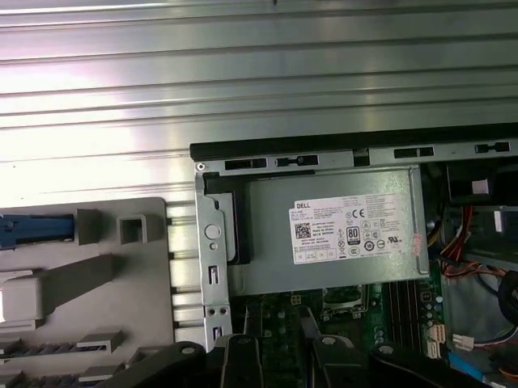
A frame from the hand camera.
Q1. I need the length of the white label at <341, 228>.
A1. Estimated 0.077 m.

Q2. For my lab report, what is the width of the white label at <341, 228>?
A2. My estimate is 0.042 m.

